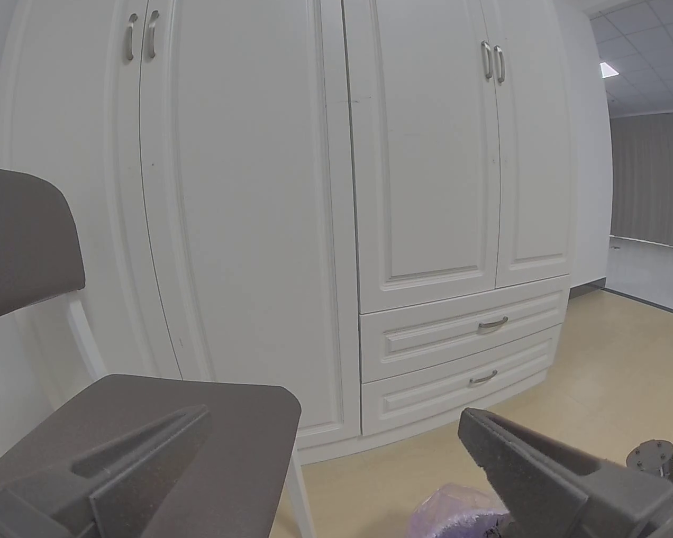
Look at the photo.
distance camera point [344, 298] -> Seen from the camera, point [344, 298] lies at a depth of 57.1 centimeters.
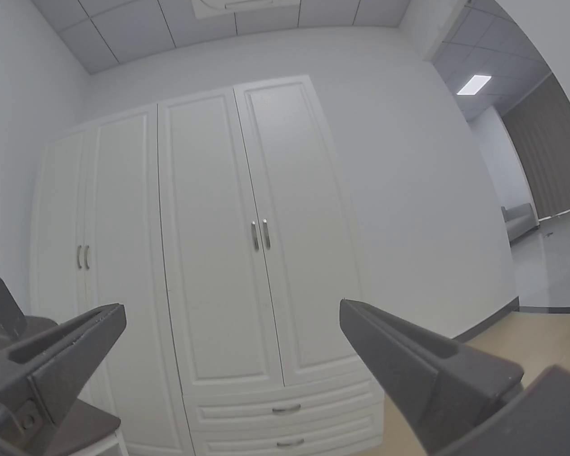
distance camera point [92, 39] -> Seen from the camera, point [92, 39] lies at a depth of 112.3 centimeters.
